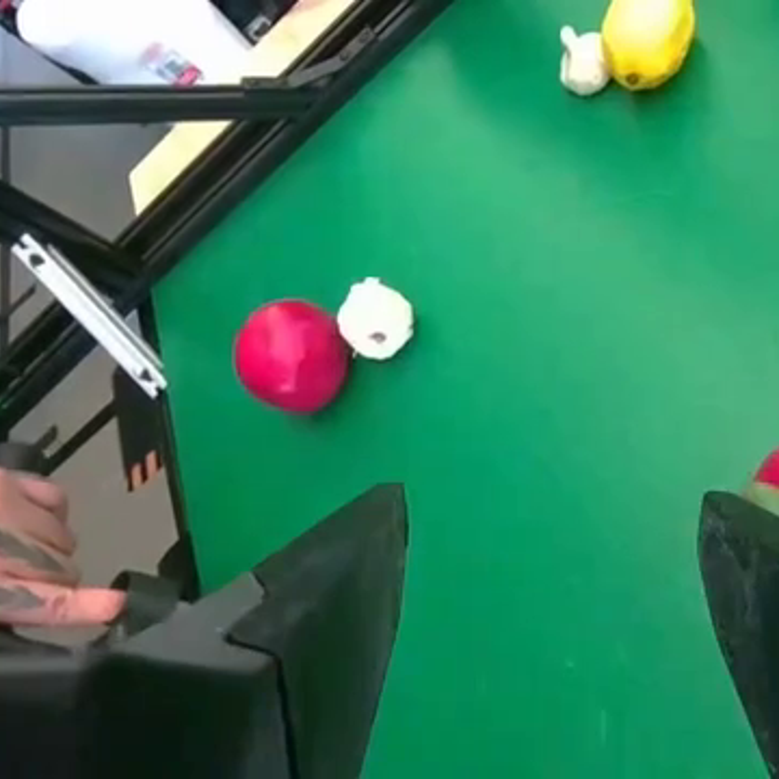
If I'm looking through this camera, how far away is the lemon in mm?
378 millimeters.
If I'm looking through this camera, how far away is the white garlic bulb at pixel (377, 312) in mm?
409 millimeters.
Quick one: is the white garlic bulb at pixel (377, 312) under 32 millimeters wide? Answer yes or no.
No.
